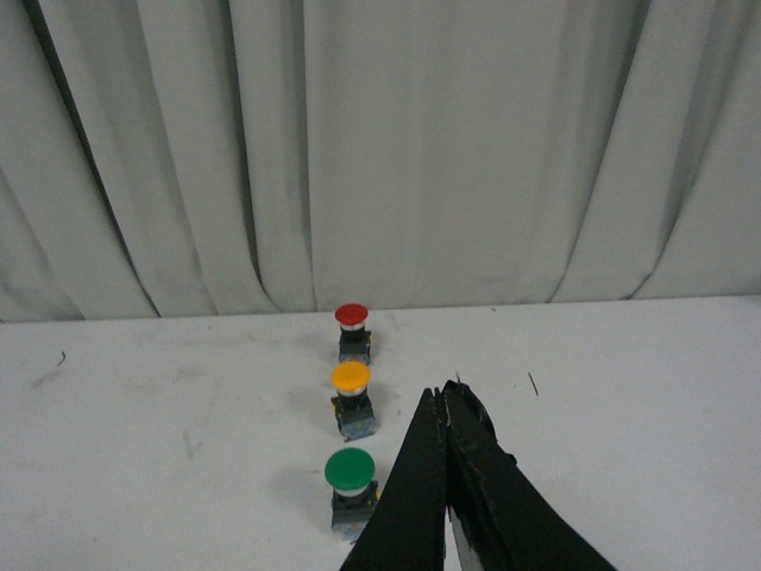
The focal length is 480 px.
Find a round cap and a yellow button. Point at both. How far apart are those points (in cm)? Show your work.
Round cap: pixel (350, 469), depth: about 35.5 cm
Yellow button: pixel (350, 377), depth: about 44.3 cm
Offset in the image plane: about 5.3 cm
Depth offset = 44.3 - 35.5 = 8.8 cm
Total distance = sqrt(offset in the image plane^2 + depth offset^2) = sqrt(5.3^2 + 8.8^2) = 10.3 cm
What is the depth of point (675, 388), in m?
0.524
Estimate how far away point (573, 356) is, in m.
0.578
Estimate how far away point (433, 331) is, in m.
0.631
